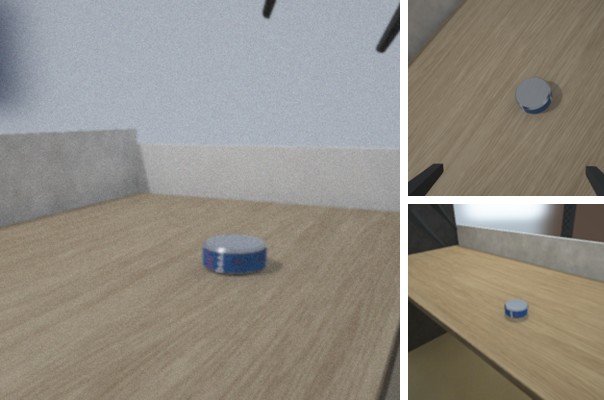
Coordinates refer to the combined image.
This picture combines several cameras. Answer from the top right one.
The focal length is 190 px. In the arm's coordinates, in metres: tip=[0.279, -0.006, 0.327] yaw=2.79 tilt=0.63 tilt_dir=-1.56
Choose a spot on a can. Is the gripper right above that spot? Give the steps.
Can: at (533, 95)
Where the gripper would land if it went straight down: (555, 181)
Gap right in the picture ≈ -0.034 m
Gap up in the picture ≈ 0.180 m
Picture right, in the arm's axes = (cos(yaw), sin(yaw)) = (cos(2.79), sin(2.79)) = (-0.939, 0.344)
Picture up, in the arm's axes = (-sin(yaw), cos(yaw)) = (-0.344, -0.939)
Move = gap right * picture right + gap up * picture up = -0.034 * (-0.939, 0.344) + 0.180 * (-0.344, -0.939) = (-0.030, -0.181) m
Target = tip + move = (0.279, -0.006) + (-0.030, -0.181) = (0.249, -0.187) m
Length of the move = sqrt((-0.030)^2 + (-0.181)^2) = 0.183 m
Lined up (within 0.02 m)? 0.183 >= 0.02, so no
